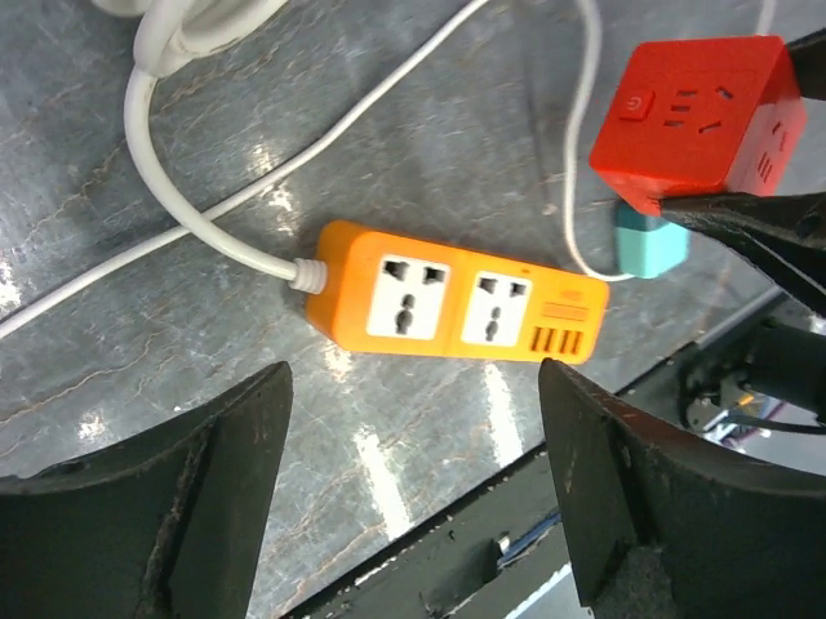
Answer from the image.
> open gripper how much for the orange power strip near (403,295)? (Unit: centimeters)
4.8 cm, roughly.
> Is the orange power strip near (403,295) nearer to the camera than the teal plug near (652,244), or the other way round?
The orange power strip is closest.
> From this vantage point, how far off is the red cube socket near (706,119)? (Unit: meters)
Roughly 0.194 m.
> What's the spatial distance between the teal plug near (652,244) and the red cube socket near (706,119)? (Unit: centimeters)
~11.1 cm
